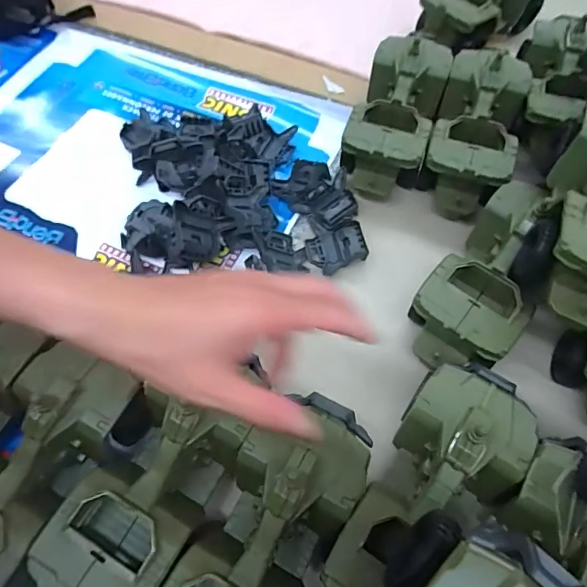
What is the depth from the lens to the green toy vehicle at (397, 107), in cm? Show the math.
Opposite edges: (416, 34), (368, 198)
Physical size across the view ~ 17.6 cm
Size in pixels = sqrt((416 - 368)**2 + (198 - 34)**2) = 171 px
Focal length ~ 470 px
Distance = focal length * physical size / size in pixels = 470 * 17.6 / 171 = 48.4 cm
